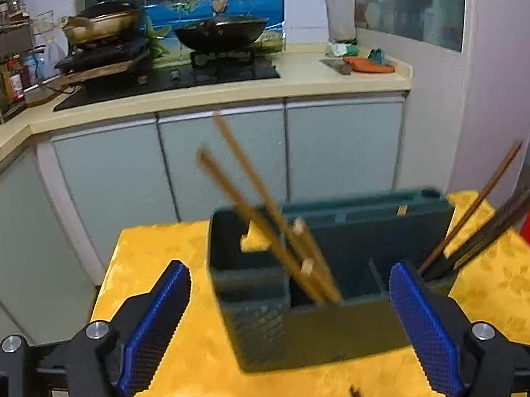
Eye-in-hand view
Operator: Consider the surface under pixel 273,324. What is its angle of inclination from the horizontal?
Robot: 88°
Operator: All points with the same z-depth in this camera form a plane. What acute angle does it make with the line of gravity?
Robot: 33°
